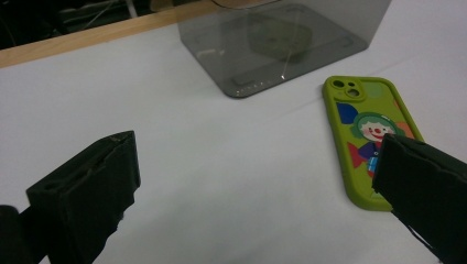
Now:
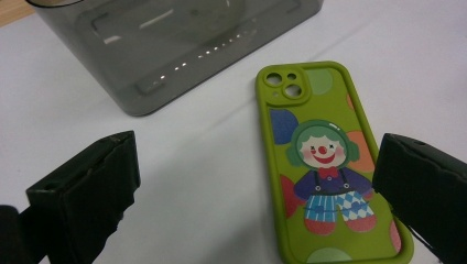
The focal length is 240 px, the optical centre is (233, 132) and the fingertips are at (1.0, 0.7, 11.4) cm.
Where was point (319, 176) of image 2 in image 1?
[376, 146]
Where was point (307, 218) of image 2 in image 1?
[369, 170]
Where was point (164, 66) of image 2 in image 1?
[253, 70]
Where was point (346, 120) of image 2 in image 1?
[394, 115]
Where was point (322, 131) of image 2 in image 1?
[376, 119]
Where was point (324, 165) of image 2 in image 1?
[379, 140]
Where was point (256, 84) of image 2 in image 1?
[323, 87]
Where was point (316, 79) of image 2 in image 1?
[370, 88]
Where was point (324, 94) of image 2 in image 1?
[376, 97]
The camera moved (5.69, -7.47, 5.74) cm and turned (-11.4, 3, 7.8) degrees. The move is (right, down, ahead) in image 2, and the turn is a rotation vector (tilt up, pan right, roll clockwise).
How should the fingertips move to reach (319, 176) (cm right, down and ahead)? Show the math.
Same point in image 1: (376, 146)
Lens distortion: small
Corrected for the turn = (376, 146) rotated by (11.4, -3, -7.8) degrees = (359, 80)
Shift in y = 80 − 176 = -96 px
Pixels from centre = 80 − 132 = -52 px
Depth = (focal length × move down − pixels from centre × move ahead) / shift = (240 × (-7.47) − (-52) × 5.74) / (-96) = (-1792.8 − (-298.48)) / (-96) = -1494.32 / (-96) = 15.6 cm
Right of the camera = (x − centre x) × depth / focal length = (319 − 233) × 15.6 / 240 = 5.6 cm
Down from the camera = (y − centre y) × depth / focal length = (176 − 132) × 15.6 / 240 = 2.9 cm
Offset = (right, down, depth) − fingertips = (5.6, 2.9, 15.6) − (1.0, 0.7, 11.4) = (4.6, 2.2, 4.2) cm
Is that point where the fingertips would close? no
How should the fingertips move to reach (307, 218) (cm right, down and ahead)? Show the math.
Same point in image 1: (369, 170)
Lens distortion: small
Corrected for the turn = (369, 170) rotated by (11.4, -3, -7.8) degrees = (353, 104)
Shift in y = 104 − 218 = -114 px
Pixels from centre = 104 − 132 = -28 px
Depth = (focal length × move down − pixels from centre × move ahead) / shift = (240 × (-7.47) − (-28) × 5.74) / (-114) = (-1792.8 − (-160.72)) / (-114) = -1632.08 / (-114) = 14.3 cm
Right of the camera = (x − centre x) × depth / focal length = (307 − 233) × 14.3 / 240 = 4.4 cm
Down from the camera = (y − centre y) × depth / focal length = (218 − 132) × 14.3 / 240 = 5.1 cm
Offset = (right, down, depth) − fingertips = (4.4, 5.1, 14.3) − (1.0, 0.7, 11.4) = (3.4, 4.4, 2.9) cm
Is that point where the fingertips would close? no
